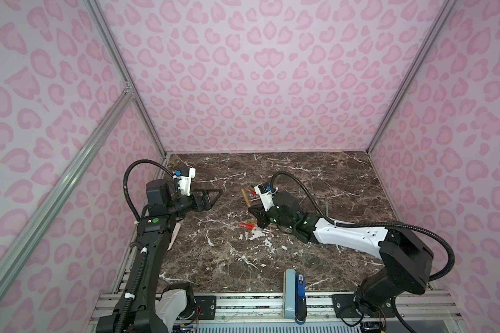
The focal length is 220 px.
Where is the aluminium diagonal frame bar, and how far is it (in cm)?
(37, 221), 53.4 cm
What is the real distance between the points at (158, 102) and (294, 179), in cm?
79.0
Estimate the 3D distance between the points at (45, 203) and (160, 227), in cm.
32.1
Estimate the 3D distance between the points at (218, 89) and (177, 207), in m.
0.59
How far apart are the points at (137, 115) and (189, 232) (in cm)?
60.6
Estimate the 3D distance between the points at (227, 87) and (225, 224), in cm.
61.2
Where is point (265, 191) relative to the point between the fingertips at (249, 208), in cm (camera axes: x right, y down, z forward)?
5.4, -7.5, -10.5
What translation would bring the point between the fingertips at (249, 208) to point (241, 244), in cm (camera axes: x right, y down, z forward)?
-3.3, 16.2, 8.1
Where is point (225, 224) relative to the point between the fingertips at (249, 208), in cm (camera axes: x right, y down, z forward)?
-10.7, 9.3, 13.9
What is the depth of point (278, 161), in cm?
119.1
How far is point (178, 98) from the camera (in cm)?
102.0
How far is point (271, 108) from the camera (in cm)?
106.2
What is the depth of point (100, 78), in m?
0.79
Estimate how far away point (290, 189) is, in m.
1.07
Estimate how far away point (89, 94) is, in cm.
74.3
